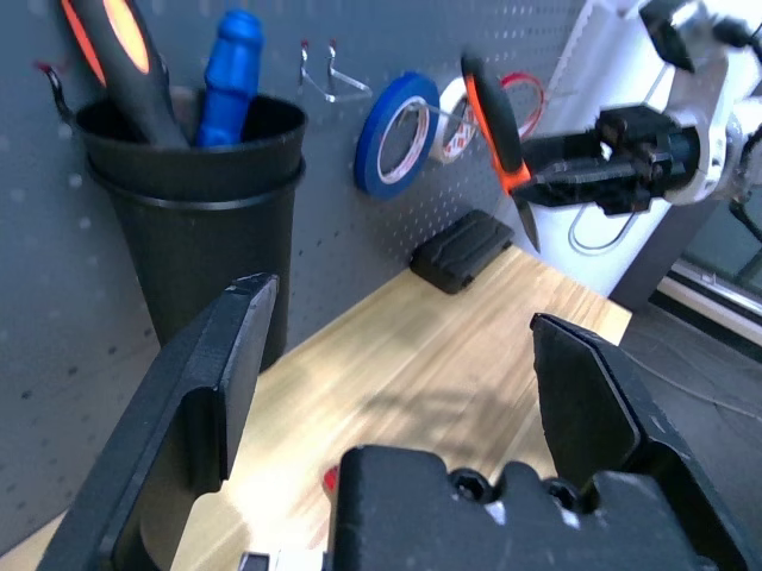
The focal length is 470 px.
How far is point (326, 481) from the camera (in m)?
0.410
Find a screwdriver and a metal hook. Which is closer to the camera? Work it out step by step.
Screwdriver: pixel (110, 29), depth ≈ 17.3 cm
Metal hook: pixel (366, 92), depth ≈ 36.9 cm
Depths: 17.3 < 36.9
Closer: screwdriver
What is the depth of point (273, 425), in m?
0.452
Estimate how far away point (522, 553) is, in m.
0.055
